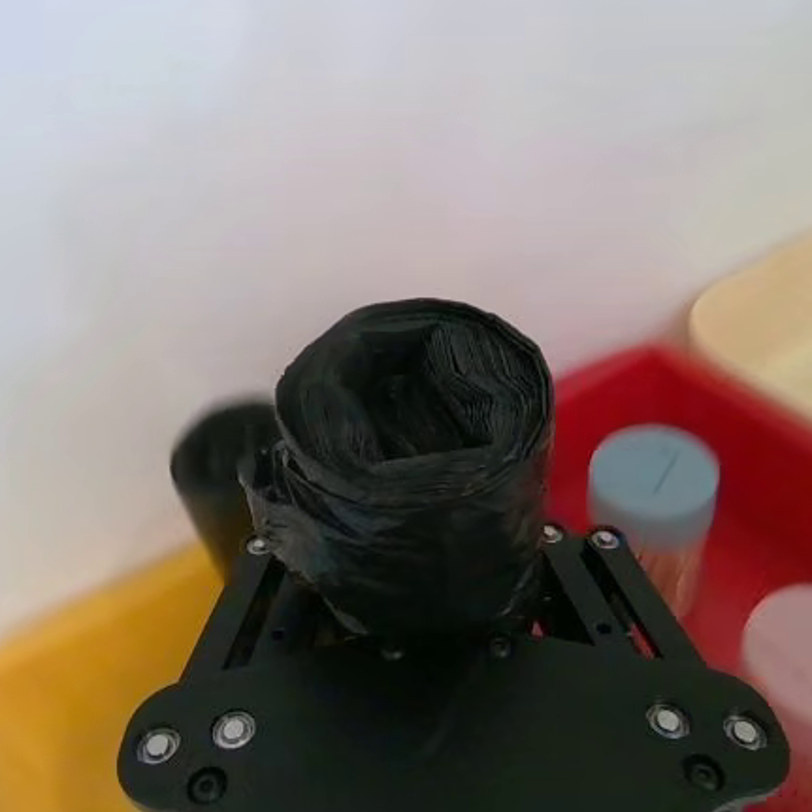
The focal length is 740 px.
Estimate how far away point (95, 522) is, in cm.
29.5
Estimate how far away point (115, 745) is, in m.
0.327
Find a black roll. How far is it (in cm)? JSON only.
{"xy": [398, 490], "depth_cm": 10.8}
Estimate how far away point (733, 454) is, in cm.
36.0
